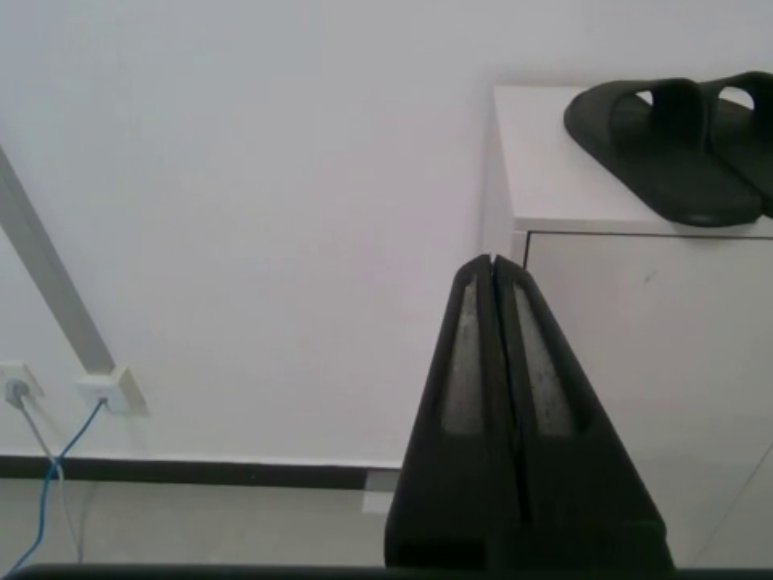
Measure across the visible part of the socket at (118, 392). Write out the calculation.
Physical size ≈ 6.9 cm
Endpoints: (87, 402), (138, 387)
Size in the image = √((138 - 87)² + (402 - 387)²) = 53 px
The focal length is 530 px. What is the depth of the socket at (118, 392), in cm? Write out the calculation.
Depth = focal length × physical size / size in the image = 530 × 6.9 / 53 = 69.0 cm
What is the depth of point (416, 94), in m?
0.46
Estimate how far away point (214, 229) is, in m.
0.55
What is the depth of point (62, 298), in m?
0.59
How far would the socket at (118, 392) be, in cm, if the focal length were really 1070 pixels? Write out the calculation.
Depth = focal length × physical size / size in the image = 1070 × 6.9 / 53 = 139.3 cm
